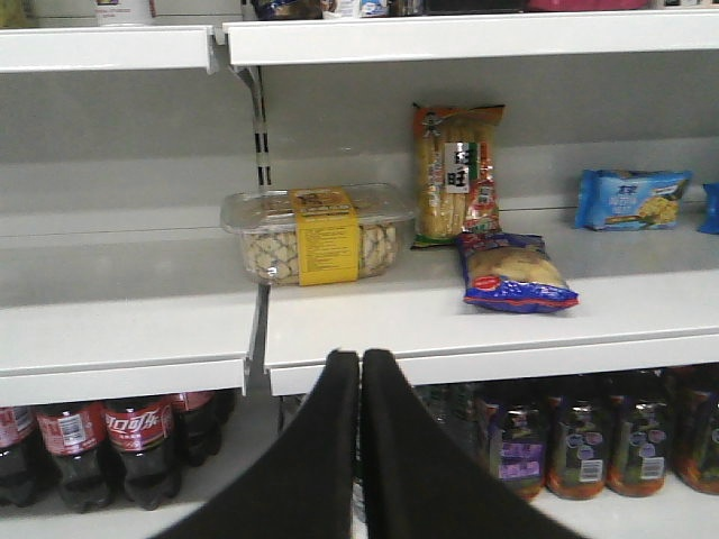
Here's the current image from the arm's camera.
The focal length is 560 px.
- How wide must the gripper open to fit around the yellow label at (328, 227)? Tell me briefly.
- Close to 0.071 m.
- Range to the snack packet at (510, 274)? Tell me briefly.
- That's 0.611 m.
